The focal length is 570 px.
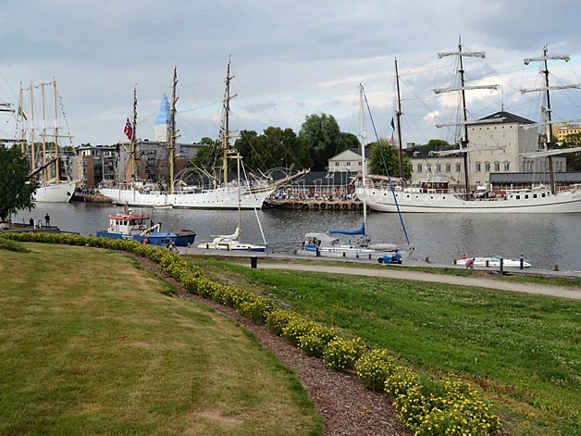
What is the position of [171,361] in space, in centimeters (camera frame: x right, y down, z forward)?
(-238, 286, 1152)

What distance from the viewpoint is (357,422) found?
949cm

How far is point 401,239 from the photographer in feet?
210

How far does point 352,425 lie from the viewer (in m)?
9.37

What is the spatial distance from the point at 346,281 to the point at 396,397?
16941mm

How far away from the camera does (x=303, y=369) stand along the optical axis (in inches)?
485

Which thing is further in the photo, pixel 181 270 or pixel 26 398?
pixel 181 270

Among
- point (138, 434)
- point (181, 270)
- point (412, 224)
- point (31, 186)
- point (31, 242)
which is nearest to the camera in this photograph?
point (138, 434)

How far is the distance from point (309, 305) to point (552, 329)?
8.24 m

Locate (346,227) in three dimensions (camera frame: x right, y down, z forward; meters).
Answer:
(7.59, 1.24, 77.44)

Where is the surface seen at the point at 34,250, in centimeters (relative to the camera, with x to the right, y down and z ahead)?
(-1259, 159, 2811)

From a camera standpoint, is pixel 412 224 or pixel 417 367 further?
pixel 412 224

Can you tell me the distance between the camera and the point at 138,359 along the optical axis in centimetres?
1142

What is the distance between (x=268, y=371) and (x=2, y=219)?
56.3 m

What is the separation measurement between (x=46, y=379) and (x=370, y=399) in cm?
576

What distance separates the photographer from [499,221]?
7951 centimetres

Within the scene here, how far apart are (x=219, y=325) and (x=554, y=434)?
8772 mm

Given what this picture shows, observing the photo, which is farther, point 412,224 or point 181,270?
point 412,224

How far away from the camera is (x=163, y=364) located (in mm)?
11286

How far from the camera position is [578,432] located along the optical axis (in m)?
10.3

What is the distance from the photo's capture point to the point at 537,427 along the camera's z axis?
10164mm

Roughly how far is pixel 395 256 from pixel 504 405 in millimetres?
26495

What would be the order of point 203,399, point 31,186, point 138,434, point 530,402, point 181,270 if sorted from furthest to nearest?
point 31,186 → point 181,270 → point 530,402 → point 203,399 → point 138,434
